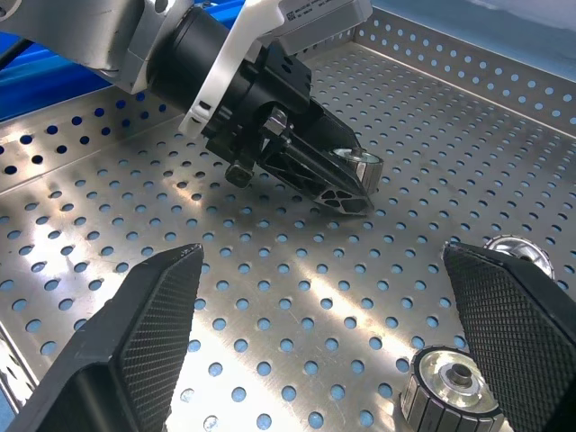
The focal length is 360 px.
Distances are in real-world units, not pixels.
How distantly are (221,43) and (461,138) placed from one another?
0.233 metres

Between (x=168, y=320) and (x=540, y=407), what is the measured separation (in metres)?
0.073

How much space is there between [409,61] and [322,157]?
26.5 centimetres

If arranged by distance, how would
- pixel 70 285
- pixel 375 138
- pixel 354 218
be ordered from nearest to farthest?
pixel 70 285
pixel 354 218
pixel 375 138

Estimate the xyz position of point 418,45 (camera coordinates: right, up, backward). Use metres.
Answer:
(0.143, 0.180, -0.378)

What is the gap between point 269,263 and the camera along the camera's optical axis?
204 millimetres

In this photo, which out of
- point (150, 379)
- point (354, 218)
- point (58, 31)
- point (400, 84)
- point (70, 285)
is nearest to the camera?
point (150, 379)

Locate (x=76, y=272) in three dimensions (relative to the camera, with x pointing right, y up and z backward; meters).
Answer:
(-0.112, -0.032, -0.191)

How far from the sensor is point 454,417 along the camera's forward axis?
12.8 centimetres

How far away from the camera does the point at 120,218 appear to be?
21.8 cm

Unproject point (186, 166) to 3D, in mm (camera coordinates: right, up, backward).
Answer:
(-70, 34, -257)

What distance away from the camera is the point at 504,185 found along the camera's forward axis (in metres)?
0.272

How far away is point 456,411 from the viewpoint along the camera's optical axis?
5.06 inches

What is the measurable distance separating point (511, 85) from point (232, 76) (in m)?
0.309

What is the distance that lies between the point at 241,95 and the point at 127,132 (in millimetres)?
134

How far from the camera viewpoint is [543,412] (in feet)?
0.208

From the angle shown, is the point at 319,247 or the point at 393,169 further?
the point at 393,169

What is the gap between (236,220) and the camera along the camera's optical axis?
0.735 feet

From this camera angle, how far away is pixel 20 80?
0.207 meters

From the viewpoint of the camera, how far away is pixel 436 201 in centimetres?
25.4

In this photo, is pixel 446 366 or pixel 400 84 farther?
pixel 400 84

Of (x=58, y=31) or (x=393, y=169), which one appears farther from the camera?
(x=393, y=169)

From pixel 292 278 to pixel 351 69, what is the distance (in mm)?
270
